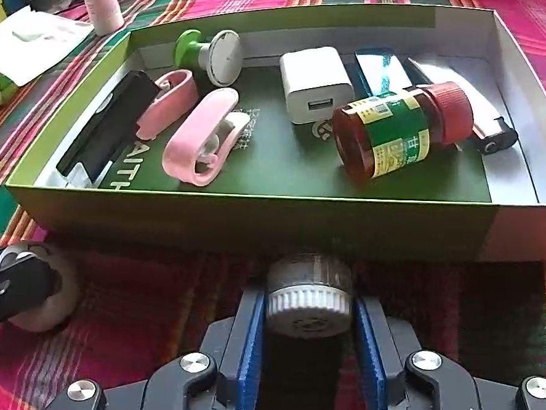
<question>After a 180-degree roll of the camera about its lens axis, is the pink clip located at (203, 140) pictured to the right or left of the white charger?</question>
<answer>Right.</answer>
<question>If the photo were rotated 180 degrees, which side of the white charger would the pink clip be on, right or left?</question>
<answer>Right.</answer>
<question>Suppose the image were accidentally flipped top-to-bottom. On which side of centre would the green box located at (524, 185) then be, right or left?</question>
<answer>Right.</answer>
